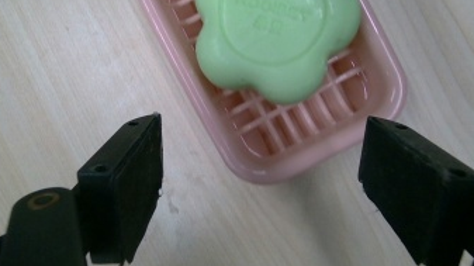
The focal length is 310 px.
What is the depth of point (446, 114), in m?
0.156
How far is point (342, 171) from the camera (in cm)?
16.2
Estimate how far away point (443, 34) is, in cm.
15.4
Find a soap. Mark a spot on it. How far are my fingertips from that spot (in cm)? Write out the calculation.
Where the fingertips would meet: pixel (255, 128), depth ≈ 11.2 cm
Soap: pixel (277, 11), depth ≈ 10.9 cm
Forward = object depth - fingertip depth = 10.9 - 11.2 = -0.3 cm
Right of the fingertips ≈ 0.8 cm
Down from the fingertips ≈ -4.2 cm
Distance = √(forward² + right² + down²) = √((-0.3)² + 0.8² + (-4.2)²) = 4.3 cm
